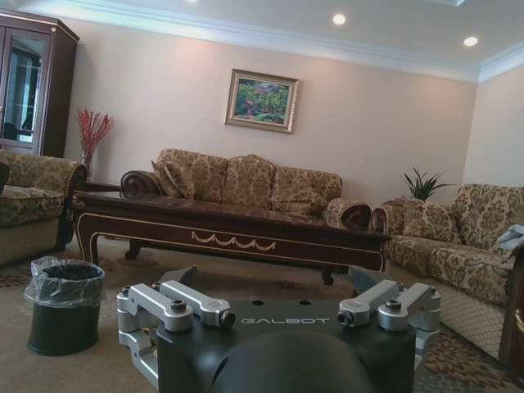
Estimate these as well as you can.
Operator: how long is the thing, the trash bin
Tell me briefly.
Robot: About 34 centimetres, I think.
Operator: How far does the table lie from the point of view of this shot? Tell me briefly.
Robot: I'd say 170 centimetres.
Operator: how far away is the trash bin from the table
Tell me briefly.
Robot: Close to 83 centimetres.
